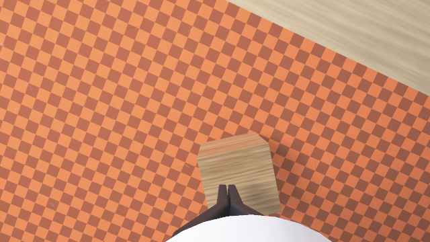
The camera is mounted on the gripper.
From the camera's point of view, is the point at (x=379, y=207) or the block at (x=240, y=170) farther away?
the point at (x=379, y=207)
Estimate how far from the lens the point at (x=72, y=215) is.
21.1 cm
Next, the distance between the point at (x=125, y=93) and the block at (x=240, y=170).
13.2 cm
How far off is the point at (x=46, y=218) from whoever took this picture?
21.2 cm
